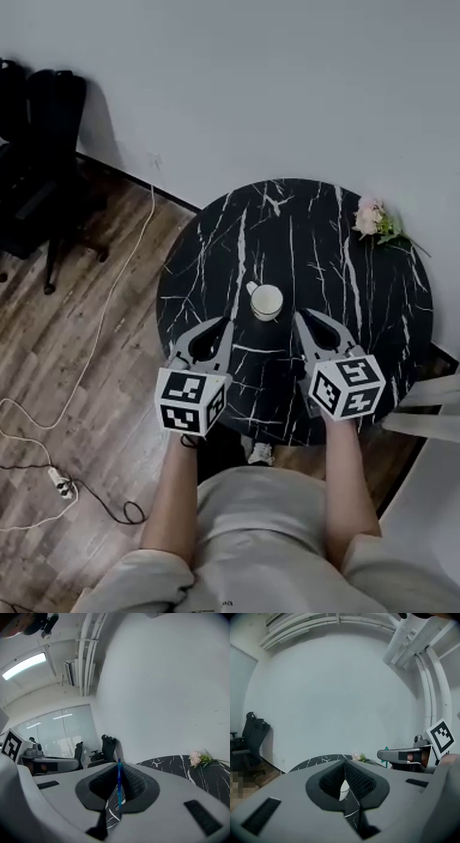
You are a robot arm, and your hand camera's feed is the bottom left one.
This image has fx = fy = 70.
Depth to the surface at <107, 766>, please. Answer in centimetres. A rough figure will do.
9 cm
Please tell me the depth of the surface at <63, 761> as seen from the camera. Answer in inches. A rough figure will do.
5 in
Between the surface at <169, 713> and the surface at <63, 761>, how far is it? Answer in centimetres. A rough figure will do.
70 cm
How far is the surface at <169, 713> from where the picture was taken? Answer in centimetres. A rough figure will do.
47 cm
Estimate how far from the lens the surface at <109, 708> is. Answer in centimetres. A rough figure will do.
168 cm
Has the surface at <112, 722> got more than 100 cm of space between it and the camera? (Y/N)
Y
